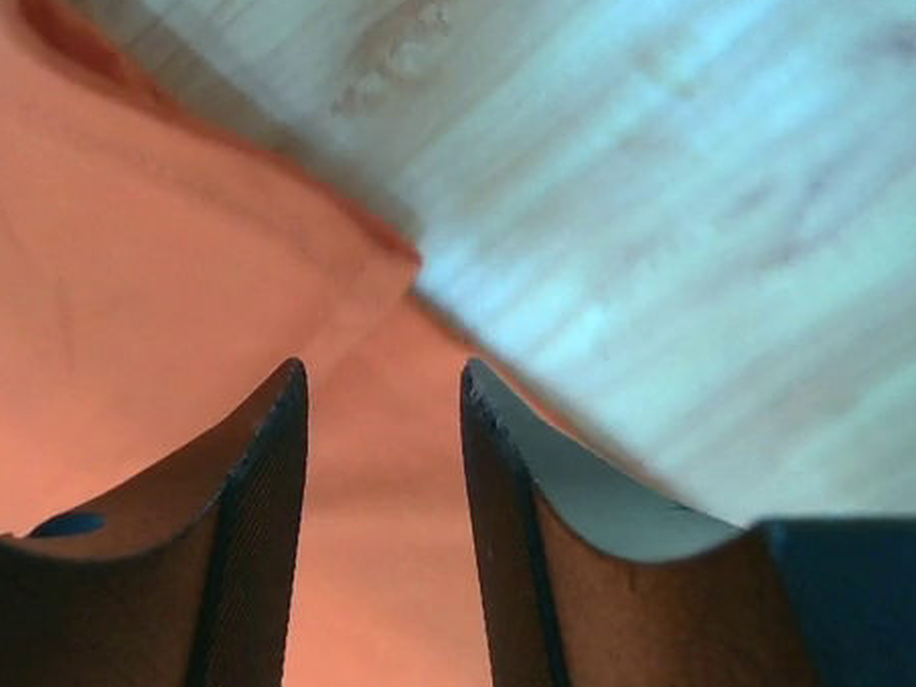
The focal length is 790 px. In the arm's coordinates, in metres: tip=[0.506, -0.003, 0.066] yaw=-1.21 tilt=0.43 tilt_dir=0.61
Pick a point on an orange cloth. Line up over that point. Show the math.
Orange cloth: at (78, 268)
Going straight down, the gripper lands at: (399, 313)
Gap right in the picture: about -0.073 m
Gap up in the picture: about 0.007 m
Picture right, in the arm's axes = (cos(yaw), sin(yaw)) = (cos(-1.21), sin(-1.21)) = (0.353, -0.936)
Picture up, in the arm's axes = (-sin(yaw), cos(yaw)) = (0.936, 0.353)
Move = gap right * picture right + gap up * picture up = -0.073 * (0.353, -0.936) + 0.007 * (0.936, 0.353) = (-0.019, 0.071) m
Goal = tip + move = (0.506, -0.003) + (-0.019, 0.071) = (0.487, 0.068) m
Distance to move = sqrt((-0.019)^2 + 0.071^2) = 0.073 m
Lined up before moving (within 0.02 m)? 0.073 >= 0.02, so no
